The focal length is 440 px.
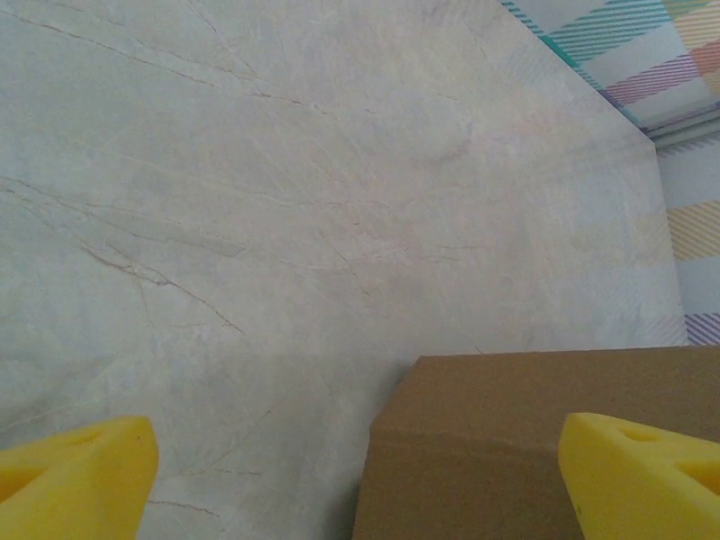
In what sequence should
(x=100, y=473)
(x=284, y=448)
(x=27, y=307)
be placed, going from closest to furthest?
(x=100, y=473) → (x=27, y=307) → (x=284, y=448)

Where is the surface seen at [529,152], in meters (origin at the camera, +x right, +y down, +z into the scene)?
(0.133, -0.090, 0.334)

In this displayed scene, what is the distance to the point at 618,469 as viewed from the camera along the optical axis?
0.244 ft

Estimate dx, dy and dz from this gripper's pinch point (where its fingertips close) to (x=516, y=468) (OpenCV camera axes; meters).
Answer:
(0.041, 0.015, 0.019)

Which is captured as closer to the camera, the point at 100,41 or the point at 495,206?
the point at 100,41

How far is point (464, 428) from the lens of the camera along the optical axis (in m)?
0.13

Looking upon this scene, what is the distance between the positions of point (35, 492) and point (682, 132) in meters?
0.89

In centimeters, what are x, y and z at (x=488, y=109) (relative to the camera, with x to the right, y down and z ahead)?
(9.1, -10.9, 29.6)

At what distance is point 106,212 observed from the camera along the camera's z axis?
0.399 feet

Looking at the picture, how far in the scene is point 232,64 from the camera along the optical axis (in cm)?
15.8

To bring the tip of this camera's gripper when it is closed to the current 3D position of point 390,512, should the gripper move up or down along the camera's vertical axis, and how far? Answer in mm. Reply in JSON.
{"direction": "down", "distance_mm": 40}

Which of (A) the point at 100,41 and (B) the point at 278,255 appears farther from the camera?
(B) the point at 278,255

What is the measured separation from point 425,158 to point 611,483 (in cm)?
18.6

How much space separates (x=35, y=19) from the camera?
0.383 ft

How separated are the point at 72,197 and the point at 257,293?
61mm

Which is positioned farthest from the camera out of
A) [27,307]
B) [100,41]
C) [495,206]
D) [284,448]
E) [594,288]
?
[594,288]

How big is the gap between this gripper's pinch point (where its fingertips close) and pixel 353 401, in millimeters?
84

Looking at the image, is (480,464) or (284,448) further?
(284,448)

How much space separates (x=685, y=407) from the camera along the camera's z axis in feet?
0.37

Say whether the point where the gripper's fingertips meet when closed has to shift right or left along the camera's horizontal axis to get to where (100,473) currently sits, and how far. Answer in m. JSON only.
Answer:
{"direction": "left", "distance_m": 0.044}

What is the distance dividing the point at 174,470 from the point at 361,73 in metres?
0.18

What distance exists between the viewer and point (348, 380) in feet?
0.57

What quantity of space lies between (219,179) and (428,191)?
0.12 meters

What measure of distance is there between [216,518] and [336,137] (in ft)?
0.48

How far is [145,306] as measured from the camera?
125mm

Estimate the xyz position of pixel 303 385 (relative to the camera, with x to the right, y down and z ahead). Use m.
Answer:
(-0.018, 0.041, 0.159)

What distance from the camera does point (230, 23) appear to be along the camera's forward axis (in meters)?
0.16
